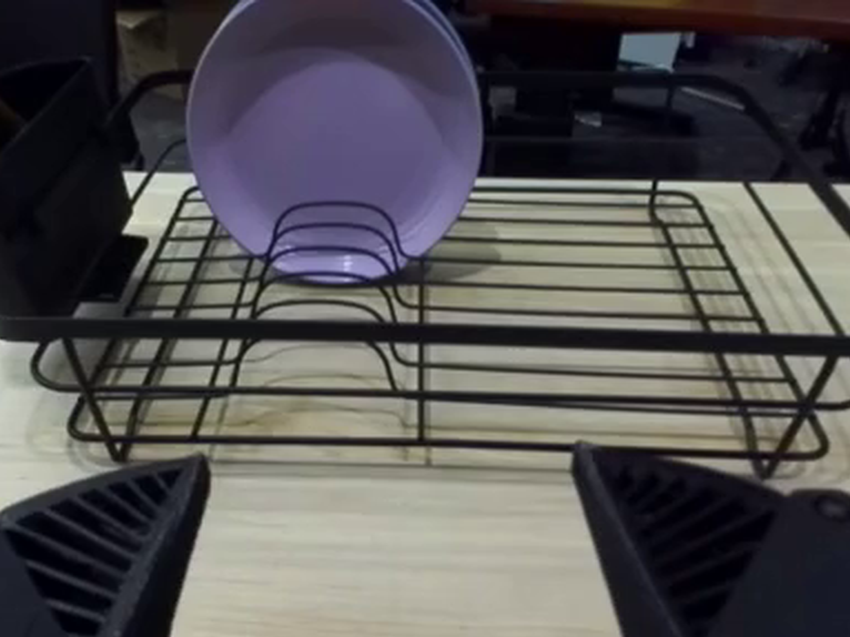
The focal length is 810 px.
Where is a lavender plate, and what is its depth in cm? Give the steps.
Pixel: (334, 123)
Opposite edges: (187, 142), (482, 142)
Apparent span = 482 - 187 = 295 px
Physical span: about 17.3 cm
Distance from the camera = focal length * physical span / apparent span = 810 * 17.3 / 295 = 47.5 cm
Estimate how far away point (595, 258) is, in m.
0.541
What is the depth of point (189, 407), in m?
0.429
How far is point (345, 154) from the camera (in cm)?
48.7
